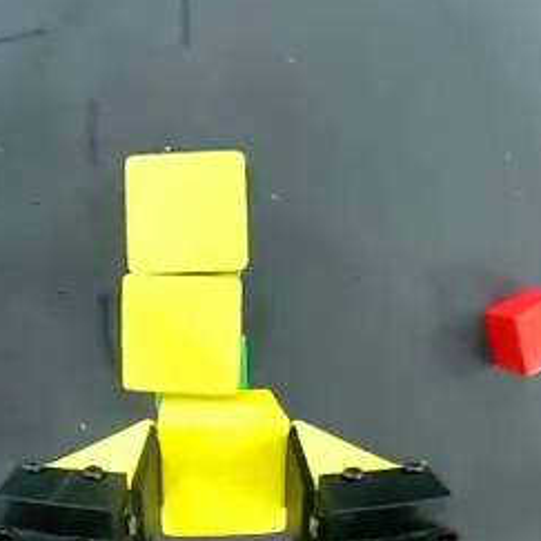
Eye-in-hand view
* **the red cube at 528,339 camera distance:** 173 millimetres
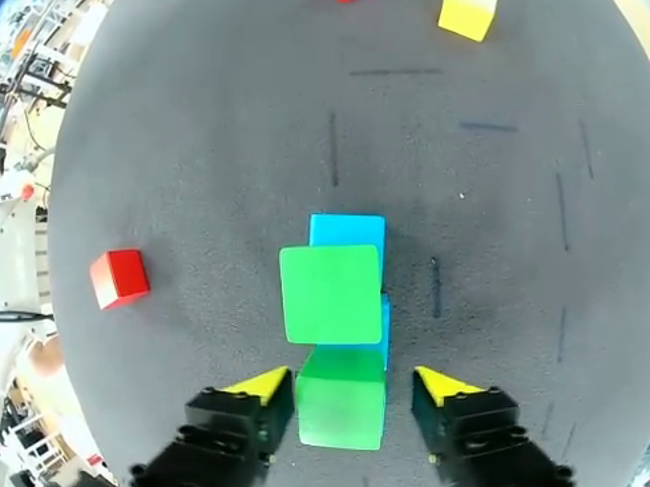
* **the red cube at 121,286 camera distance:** 123 millimetres
